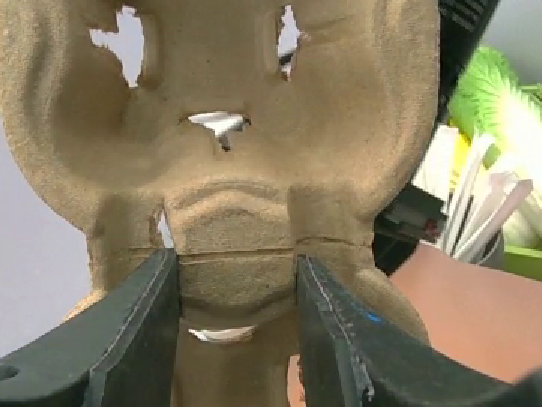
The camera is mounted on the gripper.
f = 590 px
How distant is point (189, 245) from point (472, 23) in m? Round it. 0.19 m.
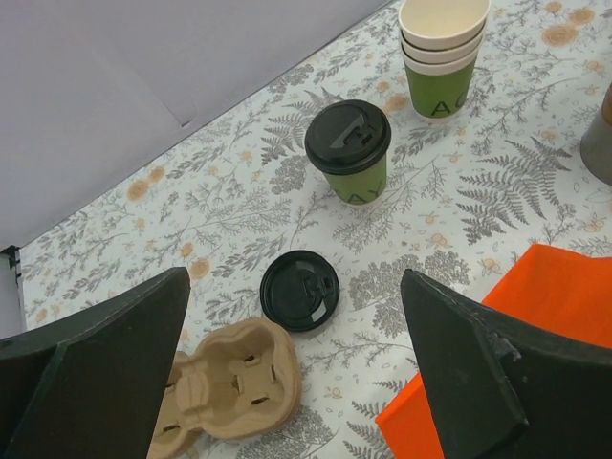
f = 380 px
How distant is point (421, 164) from point (469, 340) in m? Round it. 0.41 m.
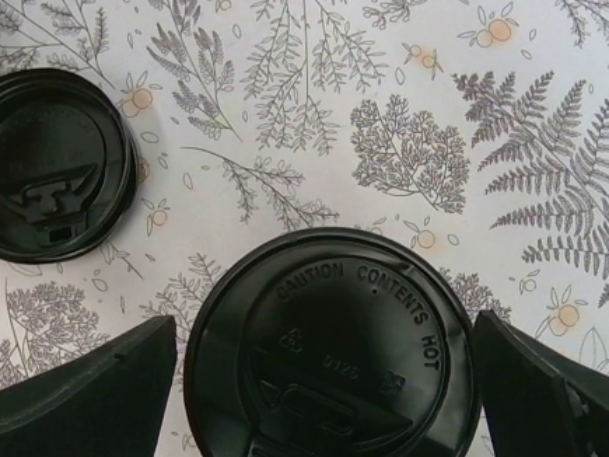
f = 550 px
How distant is point (121, 439) from point (210, 331) in m? Round it. 0.05 m.
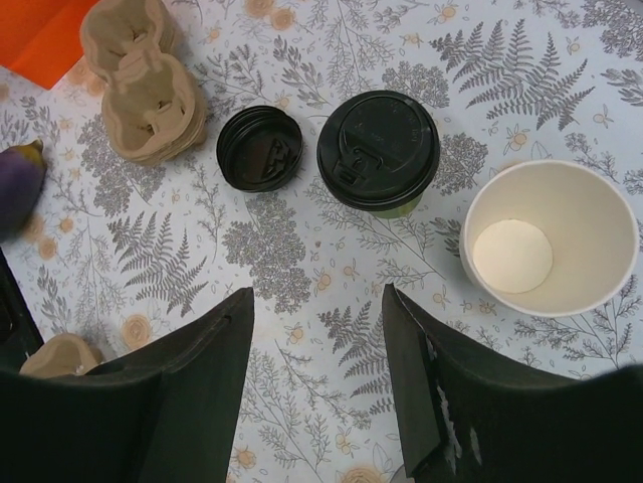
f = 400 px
How distant is point (319, 262) from point (89, 325) in m? Round it. 0.29 m.
